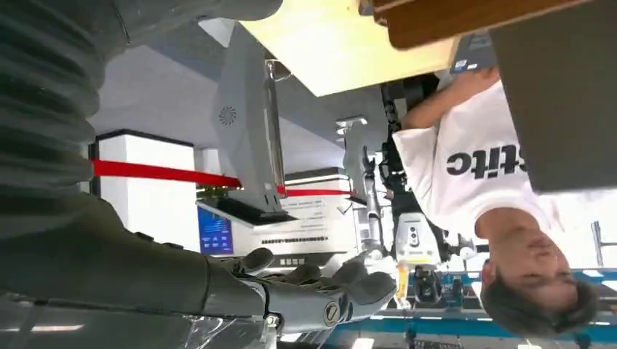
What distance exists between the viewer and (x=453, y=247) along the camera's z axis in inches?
75.67

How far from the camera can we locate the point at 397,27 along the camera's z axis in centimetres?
21.3

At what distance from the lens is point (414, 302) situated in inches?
78.70

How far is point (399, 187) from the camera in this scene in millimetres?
1977

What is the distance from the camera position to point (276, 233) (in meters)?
4.904

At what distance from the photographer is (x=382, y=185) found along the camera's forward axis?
211.6cm
